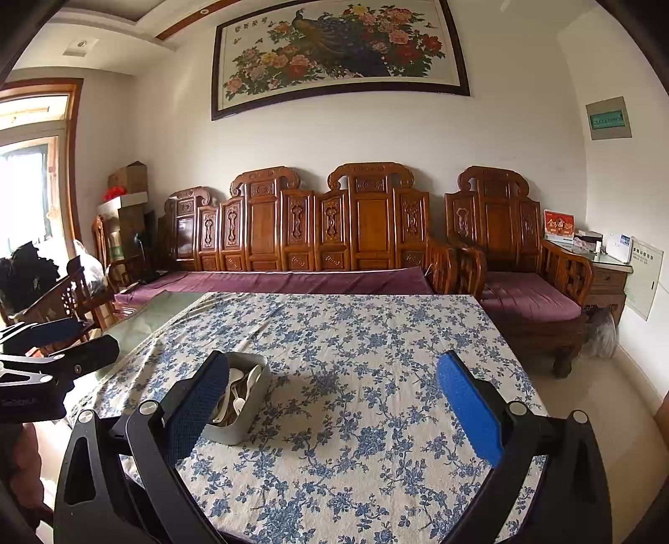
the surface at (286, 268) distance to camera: 1640 millimetres
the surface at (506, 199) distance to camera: 1295 millimetres
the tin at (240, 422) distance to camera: 367 millimetres
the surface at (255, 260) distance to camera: 1679 millimetres
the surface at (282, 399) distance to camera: 475 millimetres
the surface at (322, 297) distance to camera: 930 millimetres
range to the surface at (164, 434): 60 millimetres
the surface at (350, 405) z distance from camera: 452 millimetres
